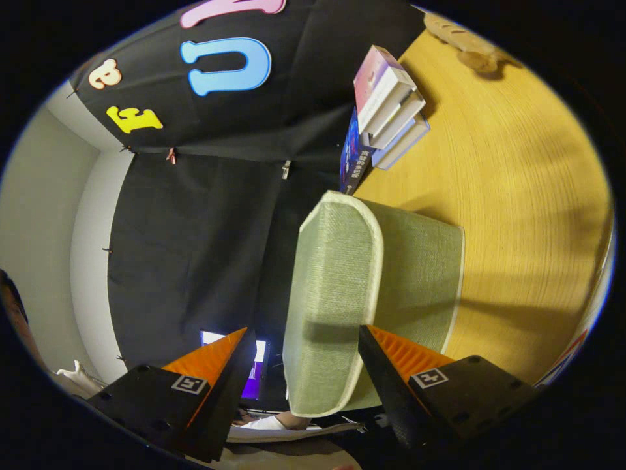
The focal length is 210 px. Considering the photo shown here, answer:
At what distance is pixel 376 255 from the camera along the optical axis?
0.179 metres

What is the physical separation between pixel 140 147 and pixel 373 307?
5.190ft

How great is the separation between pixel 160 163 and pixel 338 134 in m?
1.072

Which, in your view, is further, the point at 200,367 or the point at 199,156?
the point at 199,156

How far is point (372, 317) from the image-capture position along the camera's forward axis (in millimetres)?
170

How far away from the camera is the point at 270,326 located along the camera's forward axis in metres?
0.946

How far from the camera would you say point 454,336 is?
191 millimetres

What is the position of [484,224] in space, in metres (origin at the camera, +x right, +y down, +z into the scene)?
(0.192, -0.016, 0.183)

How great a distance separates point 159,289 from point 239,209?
681mm

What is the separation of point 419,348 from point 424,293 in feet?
0.393

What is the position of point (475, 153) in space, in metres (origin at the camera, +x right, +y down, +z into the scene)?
(0.202, -0.119, 0.188)

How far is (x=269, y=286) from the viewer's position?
0.972 metres

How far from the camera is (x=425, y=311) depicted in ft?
0.649

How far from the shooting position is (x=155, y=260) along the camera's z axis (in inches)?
36.89

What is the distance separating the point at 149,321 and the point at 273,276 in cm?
84.0

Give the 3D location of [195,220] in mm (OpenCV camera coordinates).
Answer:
(-605, -89, 985)

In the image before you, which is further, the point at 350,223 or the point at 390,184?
the point at 390,184

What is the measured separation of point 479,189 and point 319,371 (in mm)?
281

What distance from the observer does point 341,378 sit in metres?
0.157

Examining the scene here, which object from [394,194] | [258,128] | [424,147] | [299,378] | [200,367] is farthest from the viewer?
[258,128]

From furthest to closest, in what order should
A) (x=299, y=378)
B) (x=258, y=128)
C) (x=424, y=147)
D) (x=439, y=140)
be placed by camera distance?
1. (x=258, y=128)
2. (x=424, y=147)
3. (x=439, y=140)
4. (x=299, y=378)

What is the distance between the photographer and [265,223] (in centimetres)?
100.4

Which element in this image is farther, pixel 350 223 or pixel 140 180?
pixel 140 180
